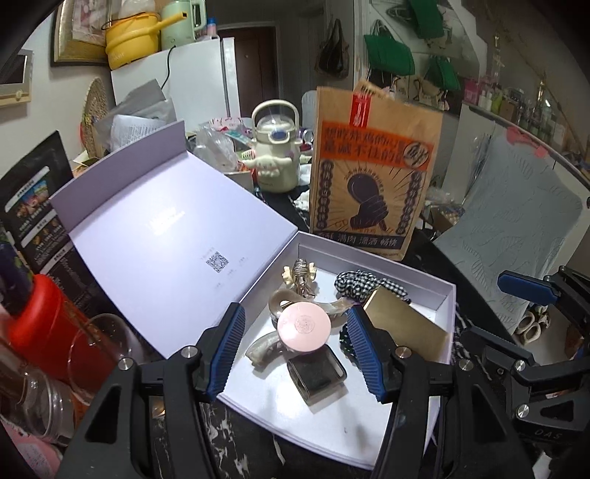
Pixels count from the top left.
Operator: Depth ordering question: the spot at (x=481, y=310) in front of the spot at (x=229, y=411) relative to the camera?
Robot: Nope
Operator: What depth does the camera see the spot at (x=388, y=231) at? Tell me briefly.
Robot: The distance from the camera to the spot at (x=388, y=231) is 29.9 cm.
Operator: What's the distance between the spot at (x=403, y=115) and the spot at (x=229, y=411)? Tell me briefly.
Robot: distance from the spot at (x=403, y=115) to the spot at (x=229, y=411) is roughly 36.7 cm
